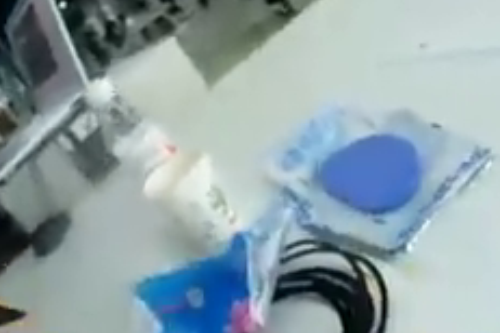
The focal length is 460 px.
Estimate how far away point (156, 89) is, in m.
2.254
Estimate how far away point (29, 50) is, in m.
0.947
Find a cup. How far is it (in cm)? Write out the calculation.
Location: (182, 184)
Edge pixels: (176, 221), (215, 181)
Span in the image = sqrt((215 - 176)^2 + (221 - 181)^2) = 56 px
Real span: about 4.9 cm
Distance from the camera = focal length * real span / span in the image = 460 * 4.9 / 56 = 40.2 cm
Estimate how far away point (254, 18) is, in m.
4.876
